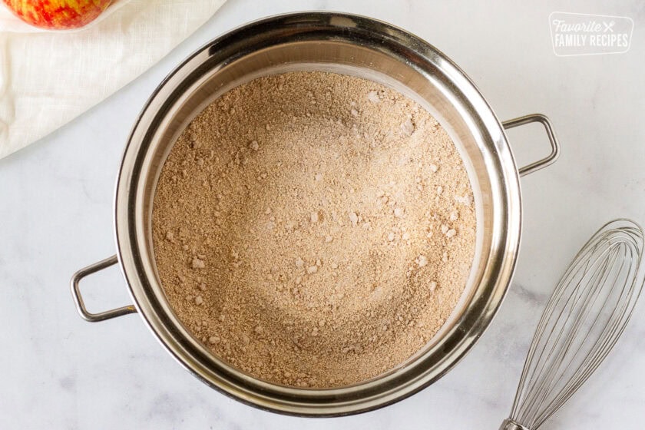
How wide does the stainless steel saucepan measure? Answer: about 24.9 centimeters
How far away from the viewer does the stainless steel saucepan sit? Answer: about 56.2 centimeters
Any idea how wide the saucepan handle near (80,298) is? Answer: about 3.6 centimeters
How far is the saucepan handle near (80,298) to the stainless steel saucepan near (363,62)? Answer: about 23.5 centimeters
